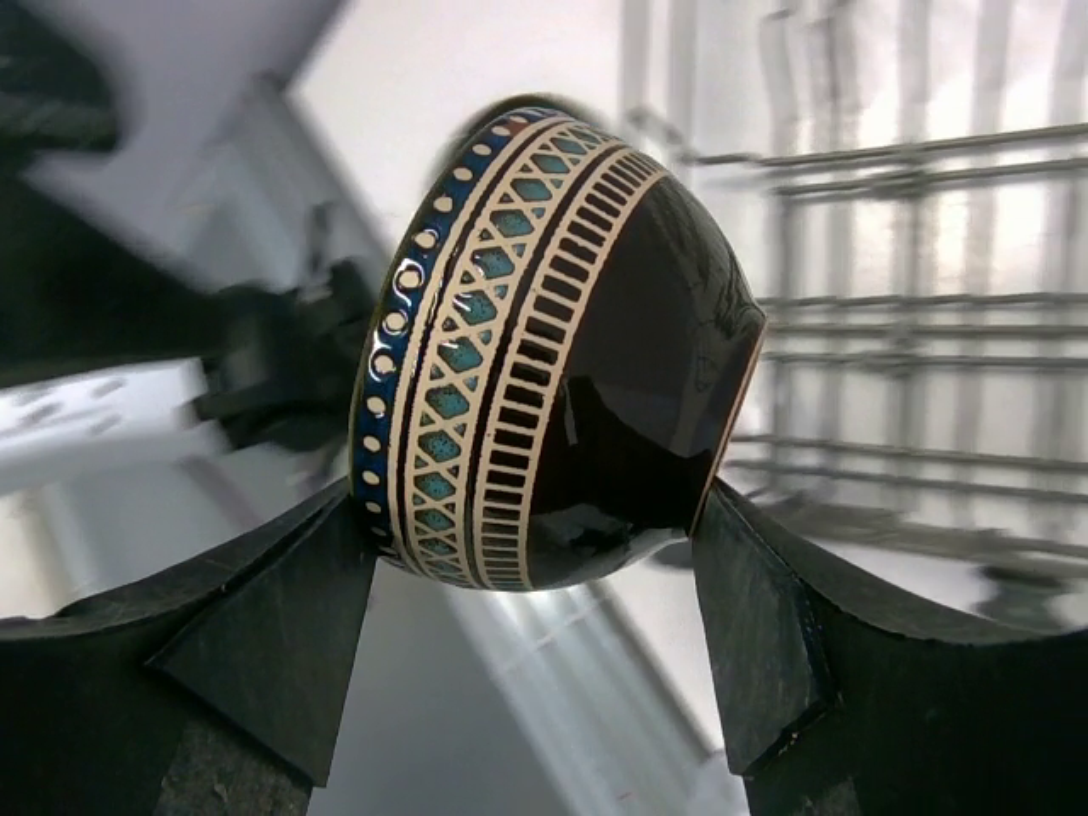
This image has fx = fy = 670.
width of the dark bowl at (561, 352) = 70 millimetres
